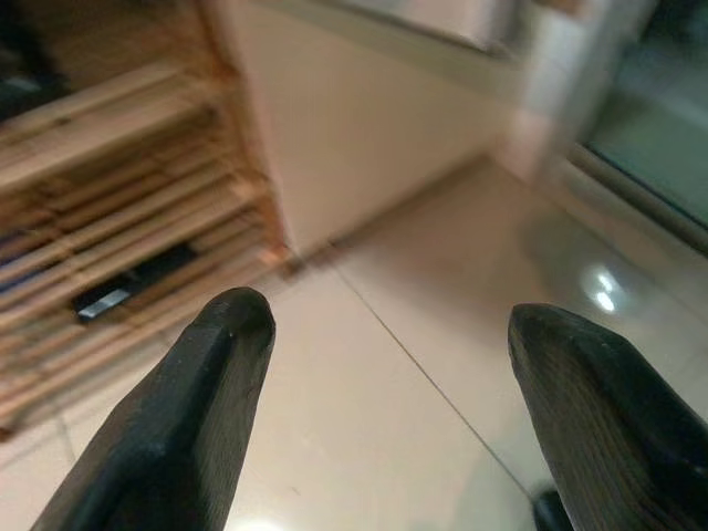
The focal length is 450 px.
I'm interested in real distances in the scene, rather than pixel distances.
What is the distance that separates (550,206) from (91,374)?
2.945ft

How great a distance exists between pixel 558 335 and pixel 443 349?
0.740m

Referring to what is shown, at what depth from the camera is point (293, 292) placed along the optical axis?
83.9 cm

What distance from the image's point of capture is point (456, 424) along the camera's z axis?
74.5cm

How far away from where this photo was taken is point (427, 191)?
0.906m

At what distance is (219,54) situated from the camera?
46.7cm

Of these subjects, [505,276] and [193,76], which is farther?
[505,276]

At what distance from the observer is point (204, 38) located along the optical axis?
46.2 cm

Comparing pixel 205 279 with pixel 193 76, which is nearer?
pixel 193 76

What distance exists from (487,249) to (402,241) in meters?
0.162

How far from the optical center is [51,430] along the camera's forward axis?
2.369 feet

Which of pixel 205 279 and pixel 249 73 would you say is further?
pixel 205 279

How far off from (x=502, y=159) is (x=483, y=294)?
29.6 cm

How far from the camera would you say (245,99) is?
50.9 cm

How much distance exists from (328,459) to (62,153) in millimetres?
555

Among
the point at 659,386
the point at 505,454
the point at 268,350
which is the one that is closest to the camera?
the point at 659,386

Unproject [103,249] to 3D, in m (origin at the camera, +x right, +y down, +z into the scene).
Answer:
(-0.371, -0.022, 0.652)

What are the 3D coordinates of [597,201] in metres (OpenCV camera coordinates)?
(0.470, -0.123, 0.882)

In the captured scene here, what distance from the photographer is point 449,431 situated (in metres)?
0.739

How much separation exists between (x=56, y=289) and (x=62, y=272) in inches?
0.96

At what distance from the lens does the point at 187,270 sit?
0.793 metres

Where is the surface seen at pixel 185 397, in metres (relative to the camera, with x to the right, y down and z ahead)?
(-0.024, 0.018, 0.061)

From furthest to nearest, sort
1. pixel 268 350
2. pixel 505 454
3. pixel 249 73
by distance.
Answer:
pixel 505 454, pixel 249 73, pixel 268 350
